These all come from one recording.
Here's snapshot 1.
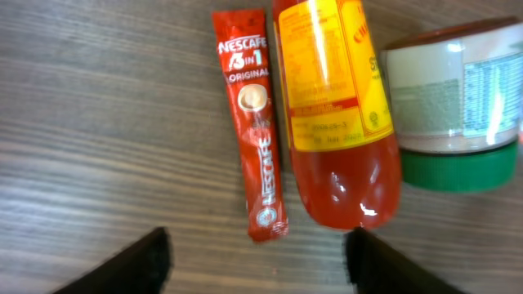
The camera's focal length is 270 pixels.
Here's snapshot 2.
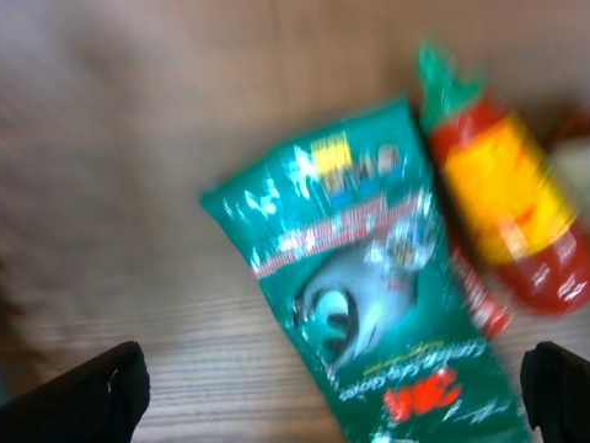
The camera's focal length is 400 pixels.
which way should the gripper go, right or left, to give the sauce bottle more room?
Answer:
Left
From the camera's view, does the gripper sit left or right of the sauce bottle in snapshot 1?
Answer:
Left
